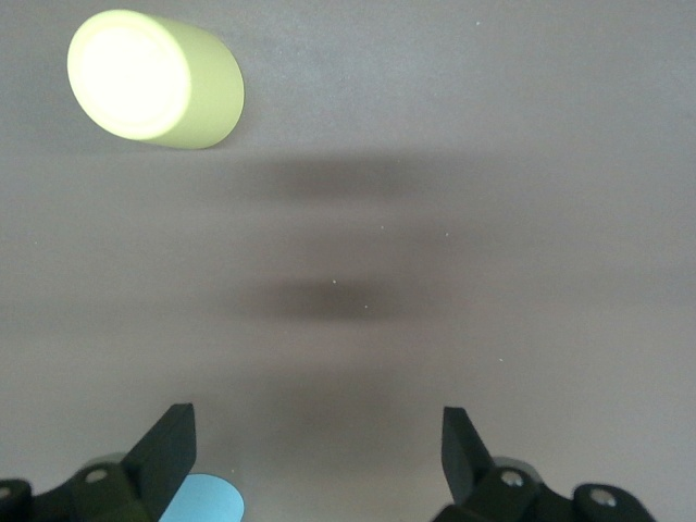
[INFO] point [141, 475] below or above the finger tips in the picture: below
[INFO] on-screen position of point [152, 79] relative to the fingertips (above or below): above
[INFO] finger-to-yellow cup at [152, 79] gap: 16.9 centimeters
